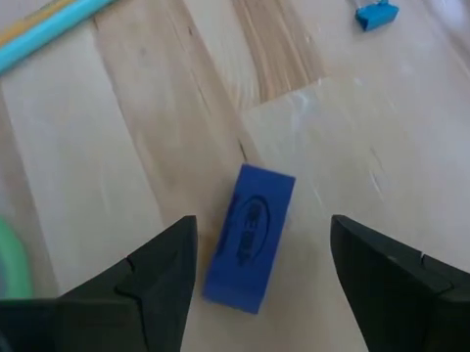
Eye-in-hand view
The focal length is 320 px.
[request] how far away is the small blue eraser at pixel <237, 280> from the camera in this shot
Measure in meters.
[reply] 0.107 m.
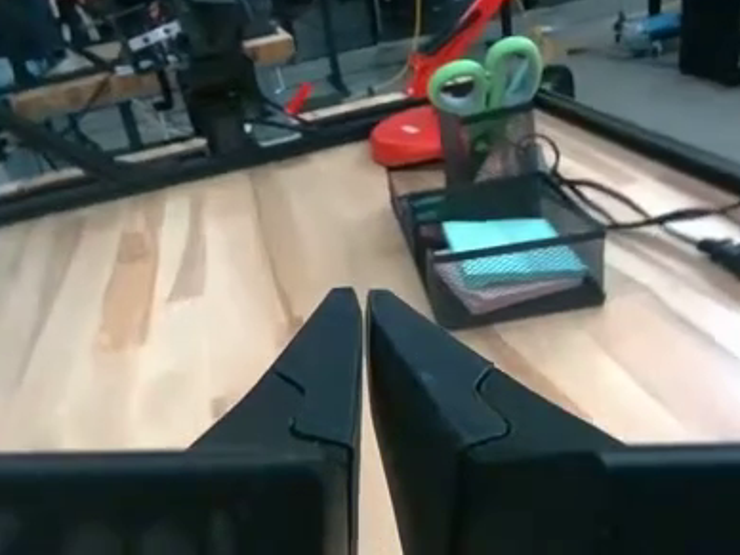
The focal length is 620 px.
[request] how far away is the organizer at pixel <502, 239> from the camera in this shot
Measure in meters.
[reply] 0.431 m.
